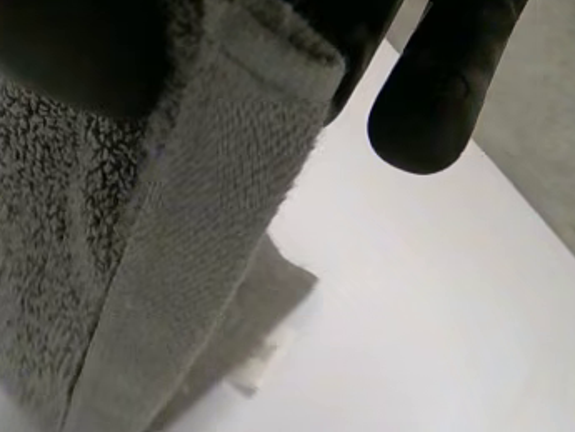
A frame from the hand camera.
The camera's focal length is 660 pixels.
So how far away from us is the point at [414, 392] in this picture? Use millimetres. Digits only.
425
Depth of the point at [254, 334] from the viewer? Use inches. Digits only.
14.4
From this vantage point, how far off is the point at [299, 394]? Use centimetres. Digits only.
36.4
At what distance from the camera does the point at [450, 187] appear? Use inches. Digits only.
24.7
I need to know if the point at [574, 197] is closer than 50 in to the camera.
Yep
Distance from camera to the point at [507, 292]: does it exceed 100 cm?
Nope
